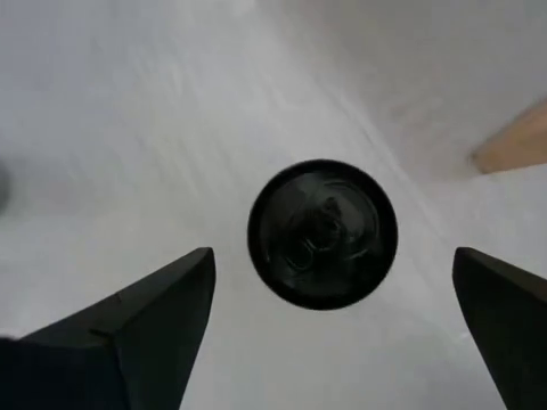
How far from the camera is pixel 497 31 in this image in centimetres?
27.5

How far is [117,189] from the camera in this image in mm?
302

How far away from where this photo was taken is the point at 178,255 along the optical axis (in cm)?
29.5

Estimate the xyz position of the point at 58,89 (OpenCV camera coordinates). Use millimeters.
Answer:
(-171, -93, 309)

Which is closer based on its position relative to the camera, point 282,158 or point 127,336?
point 127,336

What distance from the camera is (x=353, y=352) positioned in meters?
0.280

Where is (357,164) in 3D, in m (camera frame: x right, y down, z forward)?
(0.066, -0.032, 0.283)

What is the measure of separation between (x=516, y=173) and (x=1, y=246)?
0.411 meters

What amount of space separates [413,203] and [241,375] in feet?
0.619

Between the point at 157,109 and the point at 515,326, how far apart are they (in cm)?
28.5

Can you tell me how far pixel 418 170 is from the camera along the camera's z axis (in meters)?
0.278

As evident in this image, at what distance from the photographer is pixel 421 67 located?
28.0 centimetres

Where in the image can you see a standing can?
(323, 235)

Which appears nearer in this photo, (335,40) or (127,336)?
(127,336)

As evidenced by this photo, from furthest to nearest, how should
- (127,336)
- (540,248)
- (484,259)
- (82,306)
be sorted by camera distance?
1. (82,306)
2. (540,248)
3. (484,259)
4. (127,336)

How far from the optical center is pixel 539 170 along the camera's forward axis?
268 millimetres

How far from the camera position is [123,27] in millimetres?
305

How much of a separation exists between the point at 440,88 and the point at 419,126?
3.5 centimetres
